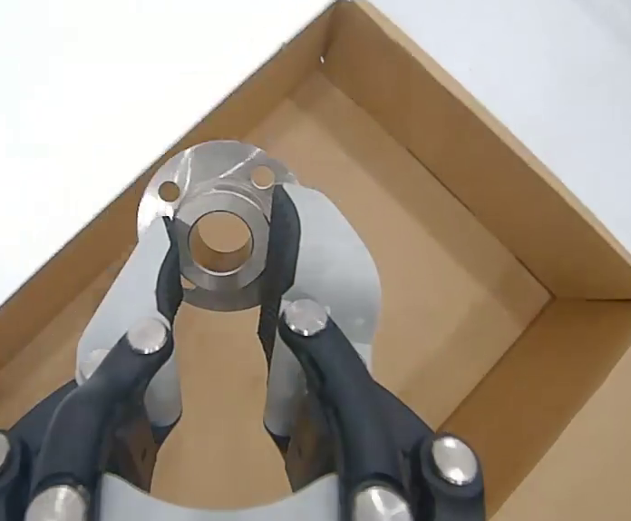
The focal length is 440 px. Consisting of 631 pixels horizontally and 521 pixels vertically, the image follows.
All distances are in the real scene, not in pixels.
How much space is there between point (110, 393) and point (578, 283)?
24.9 centimetres

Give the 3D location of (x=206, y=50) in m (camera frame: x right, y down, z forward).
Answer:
(-0.066, -0.127, 0.250)

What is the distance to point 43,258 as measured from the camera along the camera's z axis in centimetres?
23.2

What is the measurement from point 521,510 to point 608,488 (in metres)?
0.04

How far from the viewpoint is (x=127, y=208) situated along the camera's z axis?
0.637ft

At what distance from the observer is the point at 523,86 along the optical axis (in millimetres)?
877

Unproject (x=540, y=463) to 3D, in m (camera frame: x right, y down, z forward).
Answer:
(0.092, 0.083, 0.206)

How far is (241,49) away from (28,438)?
9.51 inches

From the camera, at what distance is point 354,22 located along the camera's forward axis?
0.21 metres

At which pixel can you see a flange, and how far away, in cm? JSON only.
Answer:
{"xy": [206, 170], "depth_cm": 12.3}

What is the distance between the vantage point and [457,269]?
0.27 meters

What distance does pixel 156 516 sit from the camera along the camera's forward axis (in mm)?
62

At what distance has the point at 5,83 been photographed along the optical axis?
0.23m

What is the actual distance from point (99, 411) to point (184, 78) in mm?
226

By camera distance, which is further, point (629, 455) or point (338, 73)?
point (338, 73)

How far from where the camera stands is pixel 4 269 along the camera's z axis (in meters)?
0.23

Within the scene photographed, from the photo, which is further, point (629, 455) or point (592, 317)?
point (592, 317)
